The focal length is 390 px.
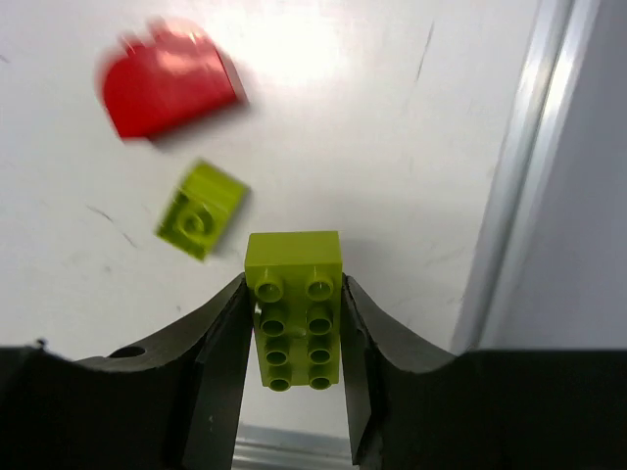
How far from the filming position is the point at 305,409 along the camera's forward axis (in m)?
0.27

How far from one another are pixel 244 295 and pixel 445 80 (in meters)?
0.17

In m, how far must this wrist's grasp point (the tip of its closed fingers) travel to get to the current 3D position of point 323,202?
0.10

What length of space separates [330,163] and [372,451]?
0.583 feet

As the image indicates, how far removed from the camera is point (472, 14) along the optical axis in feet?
0.68

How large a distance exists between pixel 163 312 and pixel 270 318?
0.490 feet

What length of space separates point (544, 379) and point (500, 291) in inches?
9.64

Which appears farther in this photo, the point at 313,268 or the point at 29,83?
the point at 29,83

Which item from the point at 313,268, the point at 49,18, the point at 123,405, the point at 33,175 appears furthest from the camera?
the point at 33,175

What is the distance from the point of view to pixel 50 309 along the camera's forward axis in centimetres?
25.8

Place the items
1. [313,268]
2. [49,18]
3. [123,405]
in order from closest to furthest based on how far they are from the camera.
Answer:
[123,405], [313,268], [49,18]

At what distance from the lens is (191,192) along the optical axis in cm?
21.3

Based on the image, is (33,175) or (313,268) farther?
(33,175)

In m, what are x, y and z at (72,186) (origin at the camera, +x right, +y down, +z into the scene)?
(-0.150, -0.034, 0.235)

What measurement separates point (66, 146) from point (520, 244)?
0.943ft

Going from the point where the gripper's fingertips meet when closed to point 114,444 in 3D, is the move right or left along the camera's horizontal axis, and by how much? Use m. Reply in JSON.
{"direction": "left", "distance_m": 0.020}

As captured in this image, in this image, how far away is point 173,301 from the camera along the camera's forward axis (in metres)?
0.25

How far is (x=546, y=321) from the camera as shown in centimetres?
24.2

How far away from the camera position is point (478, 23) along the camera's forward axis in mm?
207

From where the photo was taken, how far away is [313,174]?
230 mm

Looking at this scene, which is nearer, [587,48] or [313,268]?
[313,268]

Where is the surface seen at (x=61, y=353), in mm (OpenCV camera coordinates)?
(-177, 80, 266)

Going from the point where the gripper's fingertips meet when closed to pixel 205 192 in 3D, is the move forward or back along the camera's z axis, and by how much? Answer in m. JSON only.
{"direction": "forward", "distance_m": 0.065}

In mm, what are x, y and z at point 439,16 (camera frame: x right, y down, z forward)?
(68, -122, 206)

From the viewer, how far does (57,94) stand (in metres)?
0.22

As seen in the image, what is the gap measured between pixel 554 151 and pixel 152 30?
9.49 inches

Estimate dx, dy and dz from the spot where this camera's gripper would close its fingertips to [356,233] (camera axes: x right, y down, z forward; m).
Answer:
(0.033, -0.021, 0.090)
